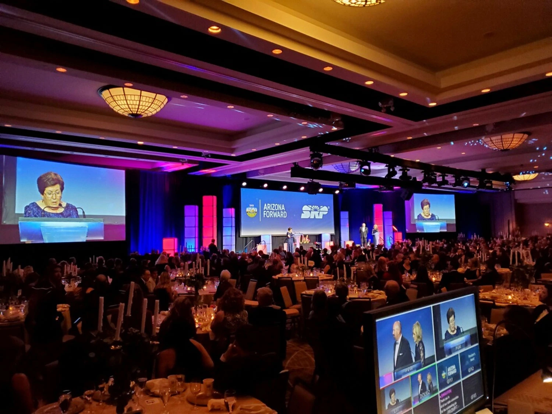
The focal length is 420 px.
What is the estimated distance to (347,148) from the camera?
33.2ft

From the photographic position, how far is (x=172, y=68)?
200 inches

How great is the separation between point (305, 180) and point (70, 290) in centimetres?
1373

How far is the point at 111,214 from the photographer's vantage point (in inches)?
493

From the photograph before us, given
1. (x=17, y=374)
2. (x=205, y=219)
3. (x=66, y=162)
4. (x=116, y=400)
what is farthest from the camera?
(x=205, y=219)

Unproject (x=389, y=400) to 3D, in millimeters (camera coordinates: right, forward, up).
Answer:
(350, 1288, -598)

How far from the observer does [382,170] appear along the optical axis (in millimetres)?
17578

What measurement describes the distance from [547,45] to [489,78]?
81 centimetres

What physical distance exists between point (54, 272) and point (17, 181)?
5143 mm

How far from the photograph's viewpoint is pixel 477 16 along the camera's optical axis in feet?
15.5

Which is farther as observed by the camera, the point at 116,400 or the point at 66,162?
the point at 66,162

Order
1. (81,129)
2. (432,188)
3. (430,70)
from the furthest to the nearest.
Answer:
1. (432,188)
2. (81,129)
3. (430,70)

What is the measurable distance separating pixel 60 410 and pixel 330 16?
438 centimetres

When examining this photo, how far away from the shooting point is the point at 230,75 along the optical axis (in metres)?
5.27

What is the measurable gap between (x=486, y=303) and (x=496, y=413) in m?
3.85

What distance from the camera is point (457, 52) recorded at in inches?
224

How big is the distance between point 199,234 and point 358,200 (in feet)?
34.0

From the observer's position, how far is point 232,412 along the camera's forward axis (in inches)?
91.0

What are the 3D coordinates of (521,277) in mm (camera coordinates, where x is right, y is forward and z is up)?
(3674, 6242, -1058)

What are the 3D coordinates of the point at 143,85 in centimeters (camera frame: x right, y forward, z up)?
(-186, 584, 171)

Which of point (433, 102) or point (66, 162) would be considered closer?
point (433, 102)

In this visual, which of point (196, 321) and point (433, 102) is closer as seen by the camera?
point (196, 321)

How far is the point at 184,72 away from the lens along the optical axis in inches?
205
